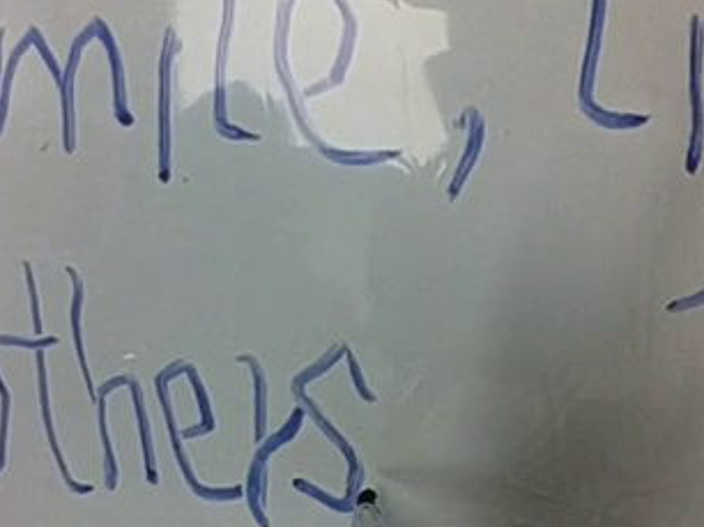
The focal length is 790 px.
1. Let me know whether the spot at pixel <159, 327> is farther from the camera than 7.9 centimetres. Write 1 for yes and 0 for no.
1
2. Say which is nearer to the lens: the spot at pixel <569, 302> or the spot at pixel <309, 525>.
spot at pixel <569, 302>
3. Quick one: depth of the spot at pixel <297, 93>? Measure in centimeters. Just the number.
13.2
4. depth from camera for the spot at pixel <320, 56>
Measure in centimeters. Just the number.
13.0
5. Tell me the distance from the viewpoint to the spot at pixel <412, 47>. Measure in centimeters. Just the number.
12.6
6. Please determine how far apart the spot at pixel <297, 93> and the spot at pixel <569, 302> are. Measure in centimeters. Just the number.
5.8
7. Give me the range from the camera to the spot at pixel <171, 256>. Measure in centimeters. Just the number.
14.6
